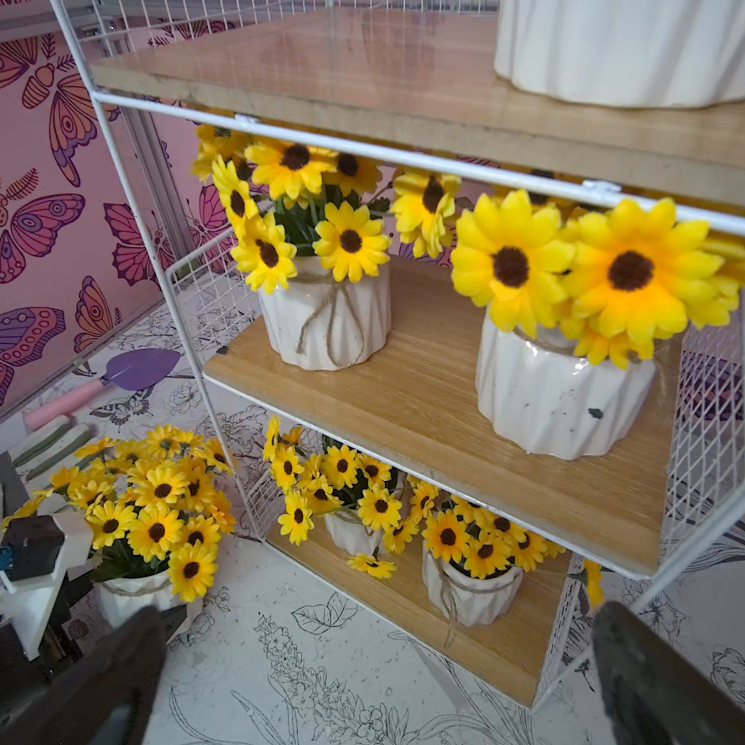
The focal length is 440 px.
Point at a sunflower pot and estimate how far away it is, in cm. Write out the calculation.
Position in the image: (325, 319)
Endpoints: (264, 313), (390, 313)
Span in the image = 390 - 264 = 126 px
Real span ~ 8.3 cm
Depth = focal length * real span / span in the image = 440 * 8.3 / 126 = 29.0 cm
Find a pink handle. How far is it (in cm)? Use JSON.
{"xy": [70, 401], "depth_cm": 61.5}
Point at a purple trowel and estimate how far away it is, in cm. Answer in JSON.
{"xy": [139, 368], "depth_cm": 66.3}
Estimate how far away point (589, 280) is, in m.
0.131
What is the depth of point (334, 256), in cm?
22.5
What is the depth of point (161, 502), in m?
0.341
